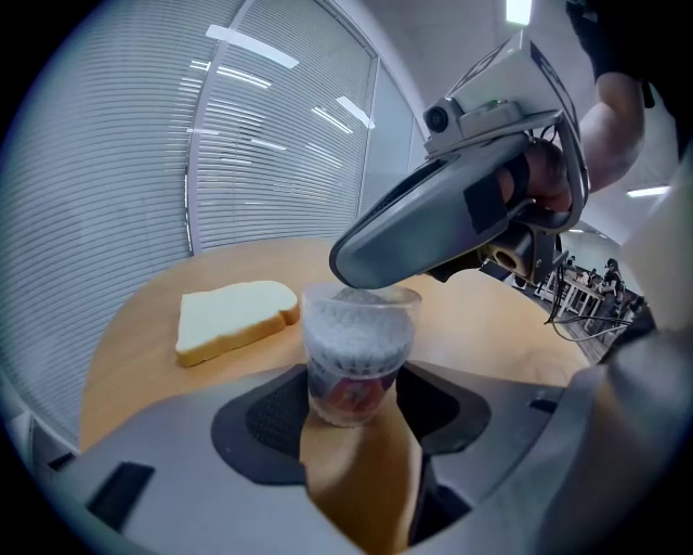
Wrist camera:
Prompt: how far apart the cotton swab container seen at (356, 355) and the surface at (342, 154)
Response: 1.194 meters

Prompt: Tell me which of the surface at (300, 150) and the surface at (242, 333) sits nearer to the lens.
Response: The surface at (242, 333)

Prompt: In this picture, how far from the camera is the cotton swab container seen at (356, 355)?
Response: 0.061 meters

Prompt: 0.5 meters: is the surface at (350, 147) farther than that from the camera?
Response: Yes

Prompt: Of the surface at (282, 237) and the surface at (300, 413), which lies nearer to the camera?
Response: The surface at (300, 413)

